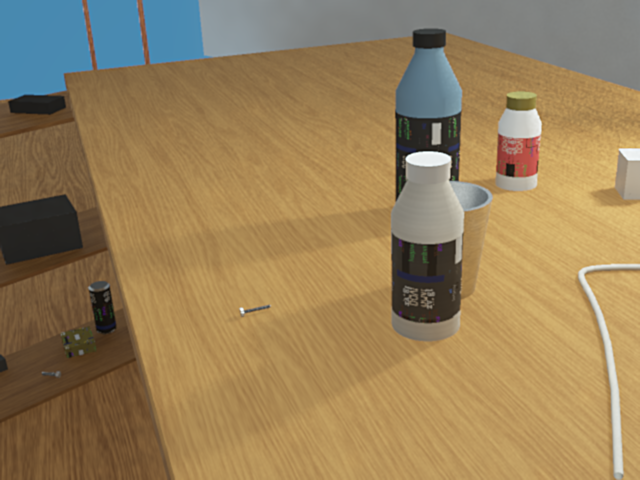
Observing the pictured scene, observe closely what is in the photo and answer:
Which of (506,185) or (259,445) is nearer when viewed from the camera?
(259,445)

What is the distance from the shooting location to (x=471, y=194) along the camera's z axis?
0.632 m

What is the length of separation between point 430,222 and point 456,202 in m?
0.026

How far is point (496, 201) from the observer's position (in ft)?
2.658

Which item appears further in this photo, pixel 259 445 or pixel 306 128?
pixel 306 128

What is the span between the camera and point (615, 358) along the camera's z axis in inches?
21.18

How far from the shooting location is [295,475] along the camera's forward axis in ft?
1.455

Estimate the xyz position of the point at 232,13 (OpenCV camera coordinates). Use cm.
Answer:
(-58.3, -150.9, 524.8)

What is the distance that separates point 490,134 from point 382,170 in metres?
0.196

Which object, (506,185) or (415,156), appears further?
(506,185)

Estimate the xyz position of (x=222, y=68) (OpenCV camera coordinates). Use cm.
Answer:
(-18.3, -32.3, 148.2)

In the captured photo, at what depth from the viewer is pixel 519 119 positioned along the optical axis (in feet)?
2.652

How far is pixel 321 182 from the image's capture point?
0.884 m

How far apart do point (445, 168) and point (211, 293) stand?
9.07 inches

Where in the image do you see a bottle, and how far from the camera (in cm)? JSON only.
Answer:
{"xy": [426, 251], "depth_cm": 53.9}

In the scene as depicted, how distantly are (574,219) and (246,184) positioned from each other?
1.165ft

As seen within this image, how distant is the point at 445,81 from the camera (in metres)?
0.711

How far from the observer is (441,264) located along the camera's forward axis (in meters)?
0.544
